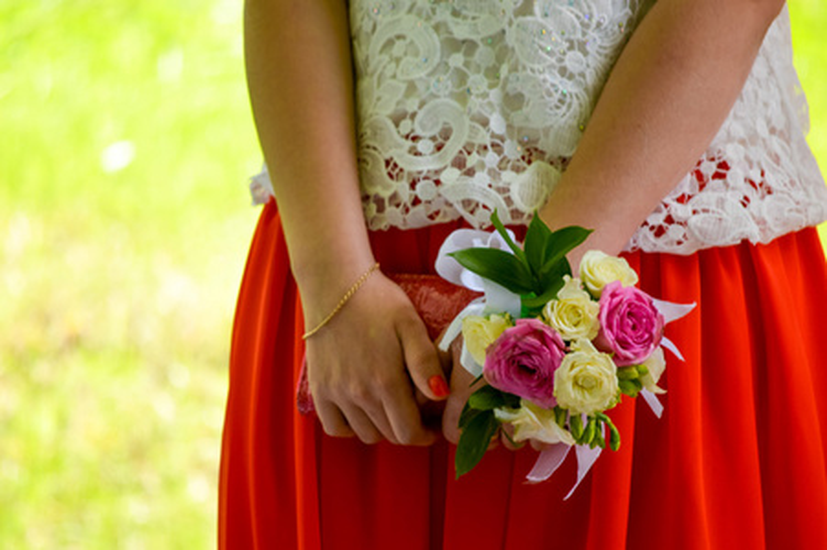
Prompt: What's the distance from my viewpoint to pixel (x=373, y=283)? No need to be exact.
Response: 1016 millimeters

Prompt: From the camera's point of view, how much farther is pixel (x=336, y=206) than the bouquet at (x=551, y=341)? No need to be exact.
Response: 161 millimeters

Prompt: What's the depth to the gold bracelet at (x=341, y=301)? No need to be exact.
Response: 1014 millimeters

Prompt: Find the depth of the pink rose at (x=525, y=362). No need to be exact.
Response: 873 millimeters

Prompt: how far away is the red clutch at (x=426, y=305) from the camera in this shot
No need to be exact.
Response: 1016 millimeters

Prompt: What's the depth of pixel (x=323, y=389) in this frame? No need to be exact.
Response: 1024 millimeters

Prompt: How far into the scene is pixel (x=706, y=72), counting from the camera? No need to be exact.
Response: 986 millimeters

